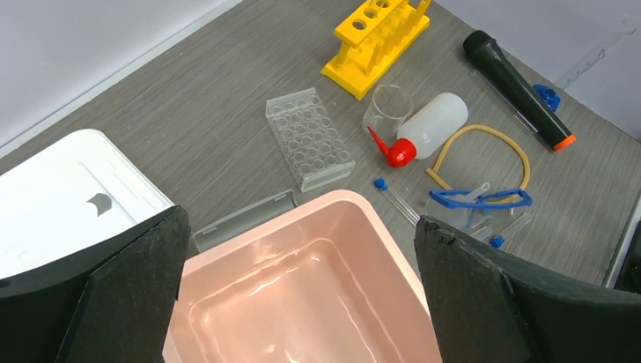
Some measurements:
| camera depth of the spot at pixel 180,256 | 5.4 inches |
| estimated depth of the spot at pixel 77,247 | 16.1 inches |
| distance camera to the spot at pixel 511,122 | 25.1 inches |
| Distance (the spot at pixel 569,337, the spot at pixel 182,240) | 4.7 inches |
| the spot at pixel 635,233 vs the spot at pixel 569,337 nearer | the spot at pixel 569,337 |
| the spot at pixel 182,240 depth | 5.5 inches |
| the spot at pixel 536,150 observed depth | 24.6 inches |
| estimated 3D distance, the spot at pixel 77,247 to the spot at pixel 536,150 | 26.2 inches |
